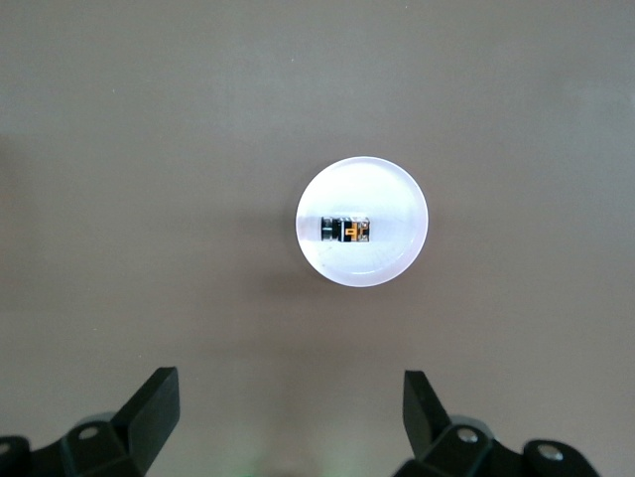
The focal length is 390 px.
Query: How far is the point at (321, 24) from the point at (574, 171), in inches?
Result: 16.1 inches
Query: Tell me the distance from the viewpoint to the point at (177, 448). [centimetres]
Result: 63.7 centimetres
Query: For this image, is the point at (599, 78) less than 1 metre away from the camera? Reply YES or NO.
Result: YES
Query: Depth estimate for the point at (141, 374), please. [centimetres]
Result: 60.4 centimetres
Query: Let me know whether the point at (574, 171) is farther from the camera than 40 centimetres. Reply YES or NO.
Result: YES
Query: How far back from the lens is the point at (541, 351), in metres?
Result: 0.611 metres
